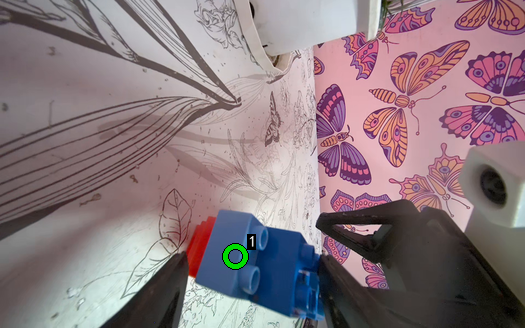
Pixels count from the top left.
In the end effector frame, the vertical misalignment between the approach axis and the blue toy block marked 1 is 2.0cm up.
